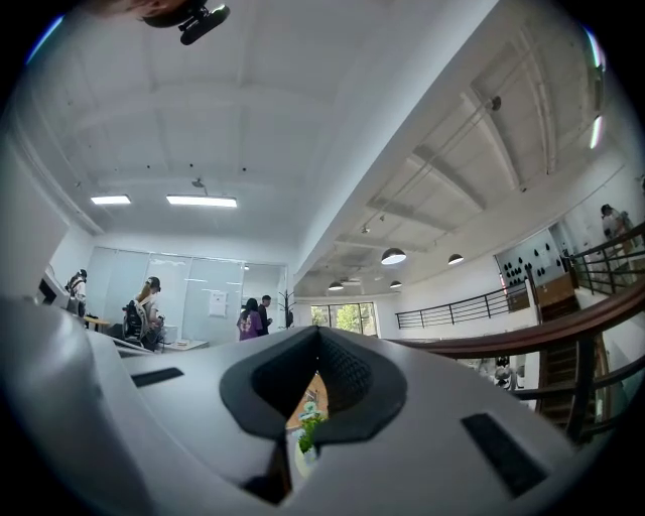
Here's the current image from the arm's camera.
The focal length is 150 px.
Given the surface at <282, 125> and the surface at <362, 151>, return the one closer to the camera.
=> the surface at <362, 151>
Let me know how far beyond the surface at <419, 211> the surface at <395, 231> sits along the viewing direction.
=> approx. 0.75 m
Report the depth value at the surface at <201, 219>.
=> approx. 3.06 m
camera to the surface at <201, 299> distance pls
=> approx. 2.53 m
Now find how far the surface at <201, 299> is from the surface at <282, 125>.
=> approx. 3.51 m
